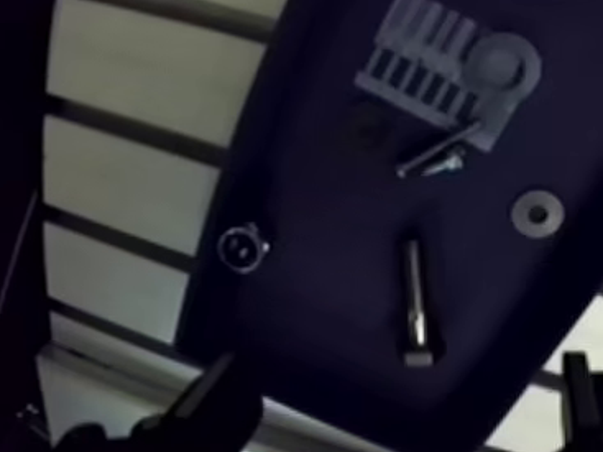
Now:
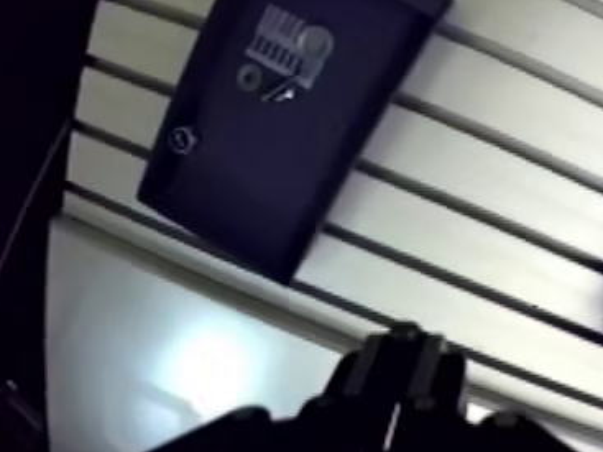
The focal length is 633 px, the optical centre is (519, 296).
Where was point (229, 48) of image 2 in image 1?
[323, 74]
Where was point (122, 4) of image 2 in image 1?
[102, 1]
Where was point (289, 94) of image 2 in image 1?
[453, 162]
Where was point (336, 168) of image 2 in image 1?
[545, 287]
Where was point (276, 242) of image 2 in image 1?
[427, 394]
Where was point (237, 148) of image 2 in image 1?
[349, 254]
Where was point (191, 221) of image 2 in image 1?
[277, 374]
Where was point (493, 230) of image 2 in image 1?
out of view
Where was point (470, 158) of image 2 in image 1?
out of view
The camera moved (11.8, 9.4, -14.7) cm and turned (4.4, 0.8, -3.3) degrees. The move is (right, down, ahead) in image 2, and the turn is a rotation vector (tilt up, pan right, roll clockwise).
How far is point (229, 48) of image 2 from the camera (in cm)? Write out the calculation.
In image 1: (323, 74)
Lens distortion: too large to triangulate
Estimated depth: about 34.2 cm
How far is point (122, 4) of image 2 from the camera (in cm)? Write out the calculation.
In image 1: (102, 1)
Lens distortion: too large to triangulate
Estimated depth: about 32.9 cm
